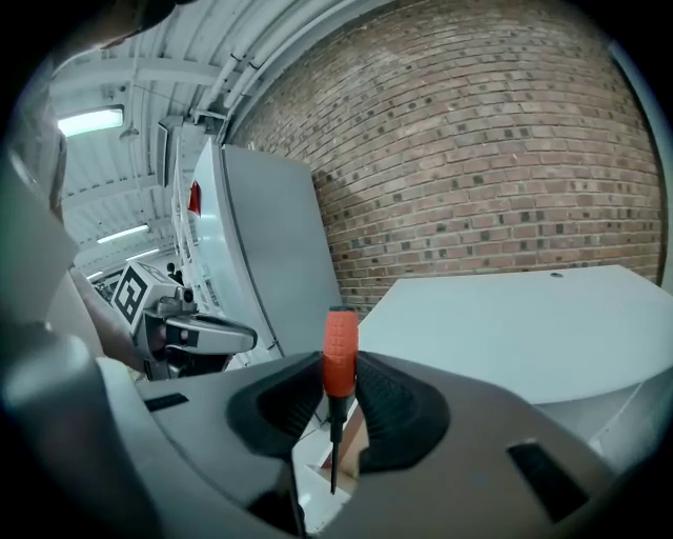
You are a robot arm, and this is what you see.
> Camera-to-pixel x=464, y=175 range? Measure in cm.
50.5 centimeters
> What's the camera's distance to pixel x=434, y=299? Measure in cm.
53.3 centimeters
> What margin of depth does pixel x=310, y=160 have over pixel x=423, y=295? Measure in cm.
31.3 centimeters
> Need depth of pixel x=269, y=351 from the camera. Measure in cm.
57.0 centimeters
